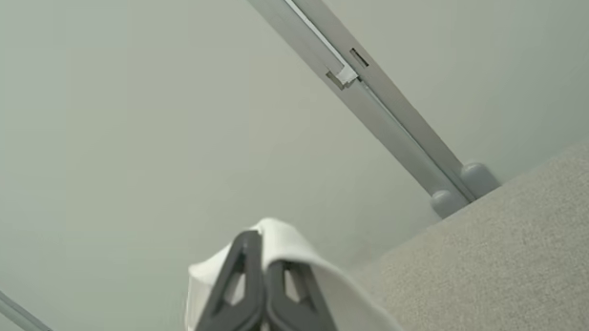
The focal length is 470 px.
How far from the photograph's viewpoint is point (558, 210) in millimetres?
324

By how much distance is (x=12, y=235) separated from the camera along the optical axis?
3.096 feet

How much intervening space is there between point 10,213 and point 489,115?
2.977 ft

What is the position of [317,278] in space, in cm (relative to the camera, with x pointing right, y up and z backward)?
(0.5, -2.3, -9.3)

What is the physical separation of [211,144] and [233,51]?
0.160 meters

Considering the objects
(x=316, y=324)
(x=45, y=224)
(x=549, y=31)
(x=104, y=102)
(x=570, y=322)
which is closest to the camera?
(x=316, y=324)

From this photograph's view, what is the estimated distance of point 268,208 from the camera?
81.6 cm

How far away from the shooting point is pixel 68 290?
99.8 cm

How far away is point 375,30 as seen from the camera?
2.226ft

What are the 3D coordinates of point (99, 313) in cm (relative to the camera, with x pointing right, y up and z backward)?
(-44.4, -33.9, -101.9)

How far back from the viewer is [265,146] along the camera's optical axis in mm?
769

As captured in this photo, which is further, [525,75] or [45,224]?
[45,224]

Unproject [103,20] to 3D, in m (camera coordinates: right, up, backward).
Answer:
(-0.292, 0.224, -0.716)

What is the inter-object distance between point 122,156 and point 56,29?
0.232 meters

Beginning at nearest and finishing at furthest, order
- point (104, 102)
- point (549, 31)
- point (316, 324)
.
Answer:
point (316, 324) → point (549, 31) → point (104, 102)

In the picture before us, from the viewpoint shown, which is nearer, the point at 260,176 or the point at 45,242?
the point at 260,176

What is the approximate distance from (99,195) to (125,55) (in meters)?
0.282

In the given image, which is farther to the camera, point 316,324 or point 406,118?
point 406,118

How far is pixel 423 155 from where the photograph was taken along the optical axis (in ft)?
2.442

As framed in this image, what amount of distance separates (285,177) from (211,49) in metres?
0.237

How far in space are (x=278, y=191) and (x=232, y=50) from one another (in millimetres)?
243

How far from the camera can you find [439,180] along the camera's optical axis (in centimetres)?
75.6

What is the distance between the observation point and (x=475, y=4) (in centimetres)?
64.7
